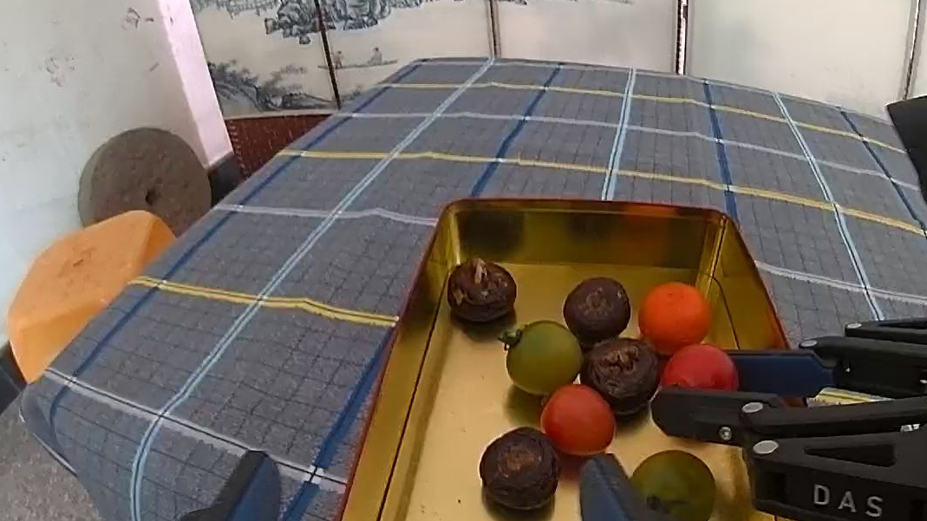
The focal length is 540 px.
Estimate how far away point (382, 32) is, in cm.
127.4
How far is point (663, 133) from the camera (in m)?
0.475
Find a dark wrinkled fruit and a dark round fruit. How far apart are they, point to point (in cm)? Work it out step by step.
Dark wrinkled fruit: pixel (479, 289), depth ≈ 29.1 cm
Dark round fruit: pixel (518, 469), depth ≈ 20.6 cm
Offset across the image ≈ 7.6 cm
Depth offset = 29.1 - 20.6 = 8.5 cm
Distance = sqrt(offset across the image^2 + depth offset^2) = sqrt(7.6^2 + 8.5^2) = 11.4 cm
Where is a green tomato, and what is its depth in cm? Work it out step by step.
Location: (543, 352)
Edge pixels: (508, 371), (578, 344)
Span in the image = sqrt((578 - 508)^2 + (371 - 344)^2) = 75 px
Real span ≈ 3.5 cm
Distance = focal length * real span / span in the image = 540 * 3.5 / 75 = 25.2 cm
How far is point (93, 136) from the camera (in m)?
1.316
